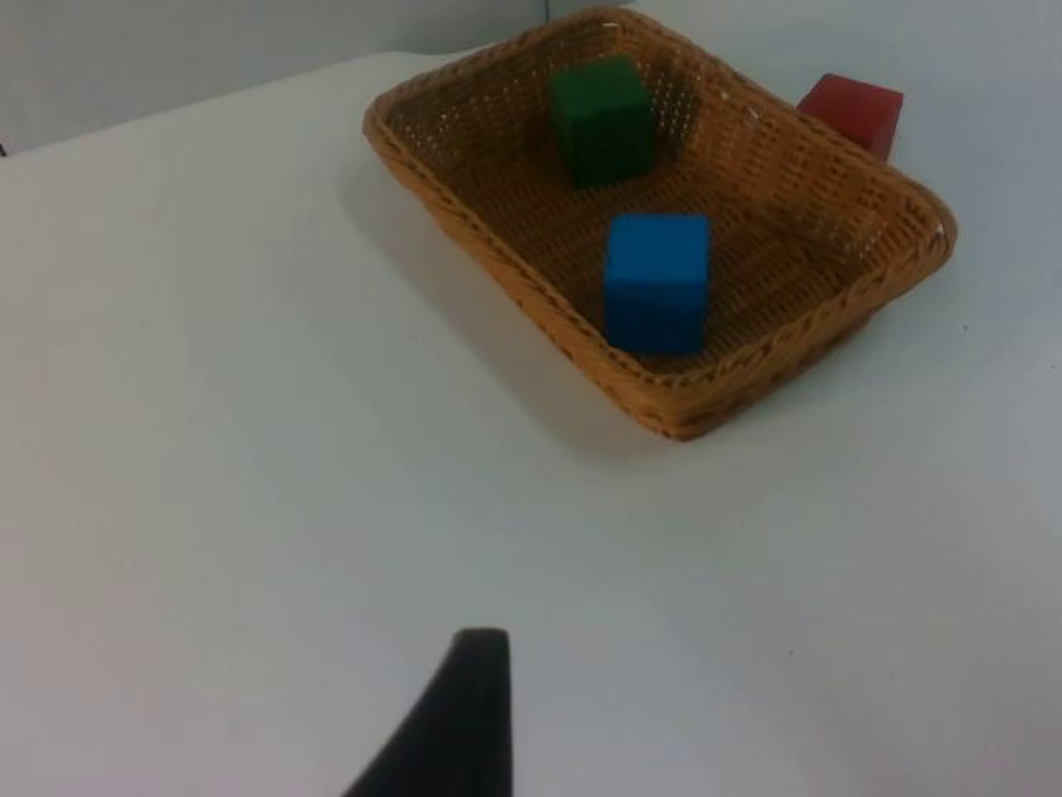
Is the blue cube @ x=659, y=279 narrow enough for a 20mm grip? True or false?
false
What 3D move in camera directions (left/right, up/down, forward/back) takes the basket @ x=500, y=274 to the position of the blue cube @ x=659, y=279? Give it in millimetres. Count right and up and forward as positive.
+76, -5, -17
